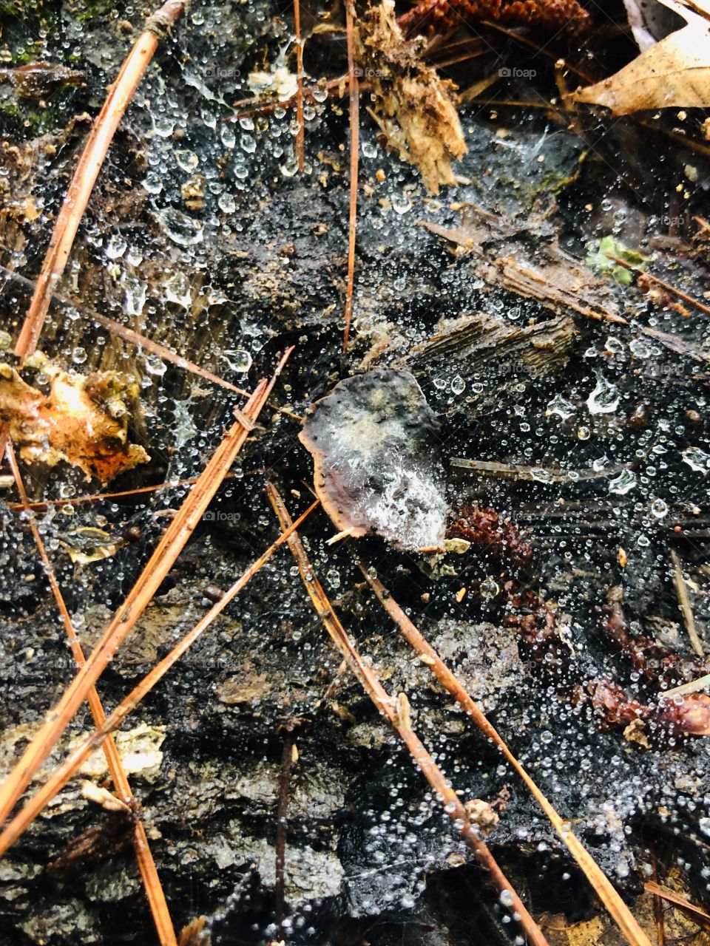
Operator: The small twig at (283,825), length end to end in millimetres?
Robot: 25
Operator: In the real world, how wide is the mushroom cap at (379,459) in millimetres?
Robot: 19
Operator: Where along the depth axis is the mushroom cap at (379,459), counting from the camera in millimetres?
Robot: 104
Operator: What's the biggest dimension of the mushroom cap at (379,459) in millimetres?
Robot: 26
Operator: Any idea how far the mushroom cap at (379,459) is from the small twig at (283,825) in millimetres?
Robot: 50
